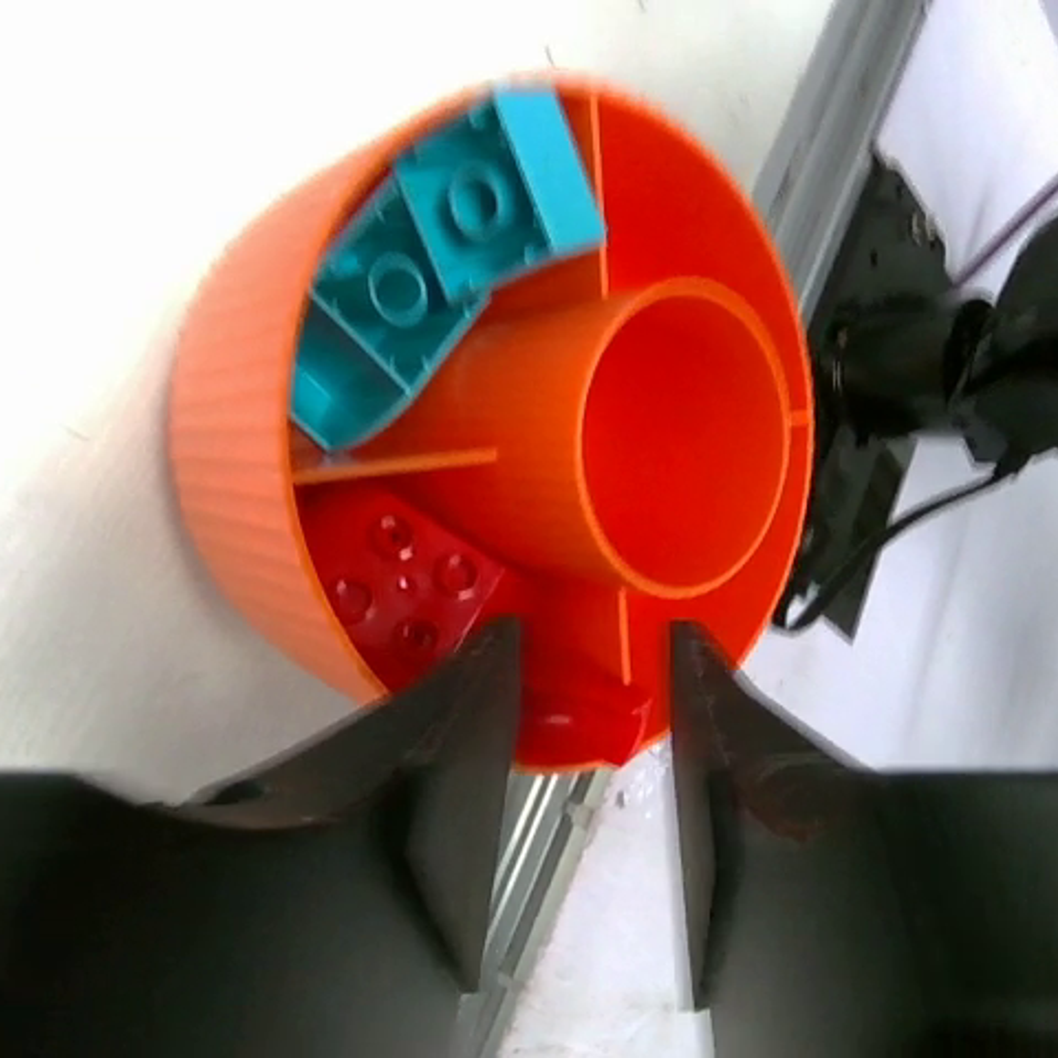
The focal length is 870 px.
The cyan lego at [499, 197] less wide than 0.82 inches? nope
